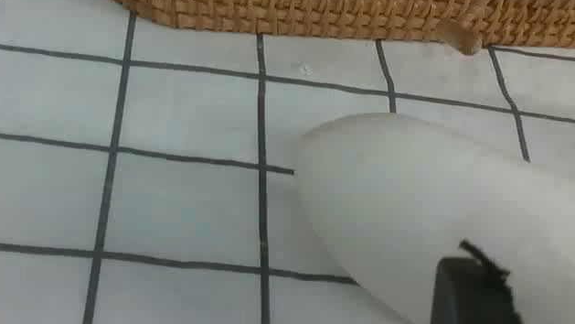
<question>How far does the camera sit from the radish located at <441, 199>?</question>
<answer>The radish located at <441, 199> has a depth from the camera of 21.5cm.</answer>
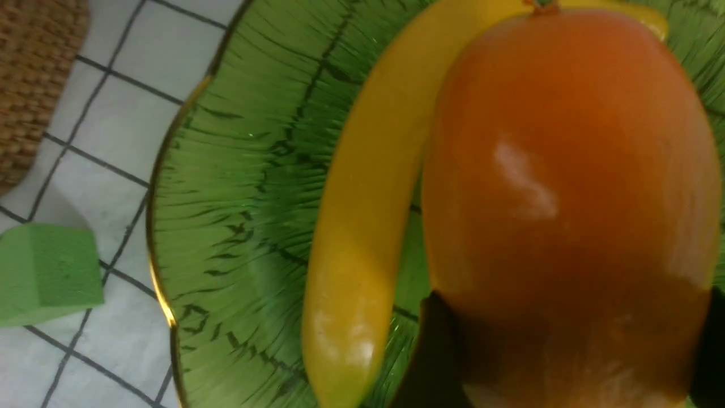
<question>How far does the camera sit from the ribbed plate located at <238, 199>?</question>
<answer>The ribbed plate located at <238, 199> has a depth from the camera of 21.4cm.</answer>
